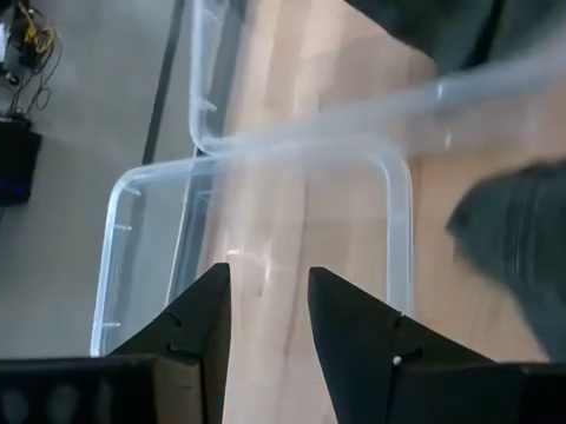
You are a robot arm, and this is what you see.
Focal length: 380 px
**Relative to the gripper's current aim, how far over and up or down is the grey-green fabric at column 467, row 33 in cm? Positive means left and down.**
(-17.7, -9.0)

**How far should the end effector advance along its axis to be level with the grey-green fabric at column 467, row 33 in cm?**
24.8

